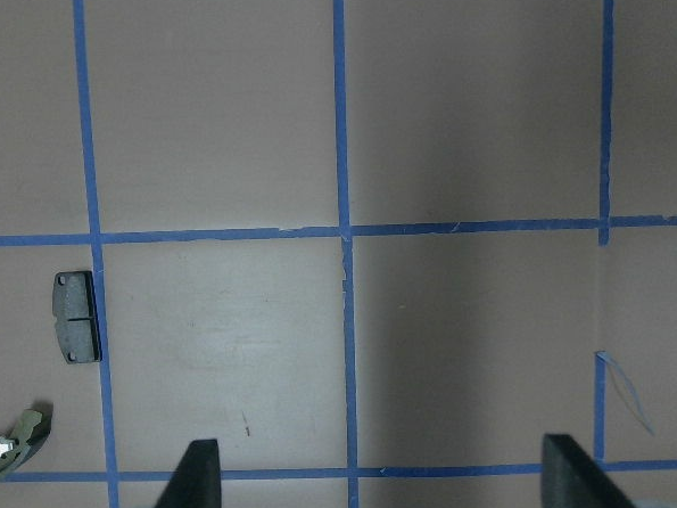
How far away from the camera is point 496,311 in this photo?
504 millimetres

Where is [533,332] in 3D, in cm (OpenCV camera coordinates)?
(18.6, 7.5, 50.5)

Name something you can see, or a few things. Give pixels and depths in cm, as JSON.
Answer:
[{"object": "shoe", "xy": [9, 448], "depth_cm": 49.8}]

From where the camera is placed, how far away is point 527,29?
47.9 centimetres

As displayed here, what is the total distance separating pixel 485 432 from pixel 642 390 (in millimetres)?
156

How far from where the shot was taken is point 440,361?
0.51 m

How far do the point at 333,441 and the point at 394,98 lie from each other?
0.33 m

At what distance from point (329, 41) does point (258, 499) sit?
1.465 feet

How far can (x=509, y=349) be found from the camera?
0.51 meters

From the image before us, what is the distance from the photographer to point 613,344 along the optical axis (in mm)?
505

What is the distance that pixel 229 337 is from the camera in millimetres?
510

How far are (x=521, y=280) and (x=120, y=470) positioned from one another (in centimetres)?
43.7

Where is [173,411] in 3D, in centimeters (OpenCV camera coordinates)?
(-16.2, 15.5, 51.8)

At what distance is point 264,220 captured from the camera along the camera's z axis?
499 mm

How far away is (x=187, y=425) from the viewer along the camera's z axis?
51.9 cm
